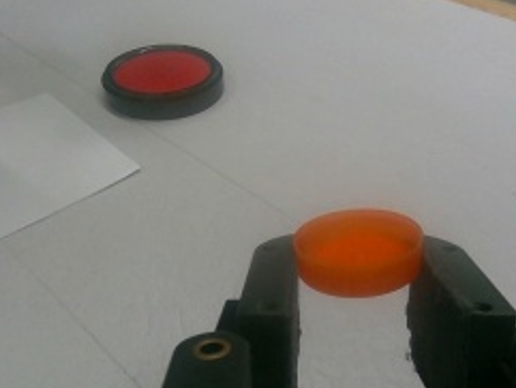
Estimate the orange disc located at <356, 245>'s real width, not how big it looks in the image. In m, please.
0.026 m
I want to know how far the orange disc located at <356, 245> is from the camera. In m, please.
0.104 m
